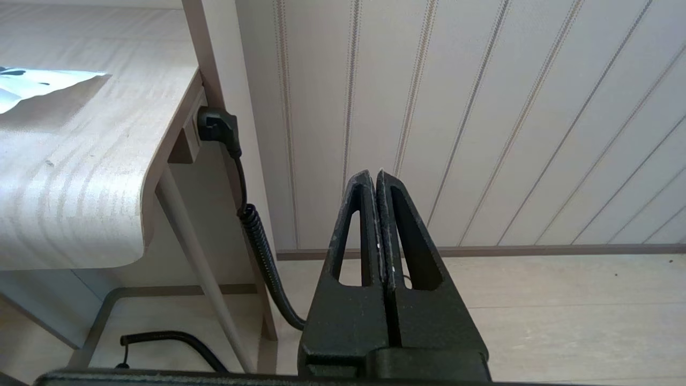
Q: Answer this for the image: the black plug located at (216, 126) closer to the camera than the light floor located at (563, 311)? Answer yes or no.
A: yes
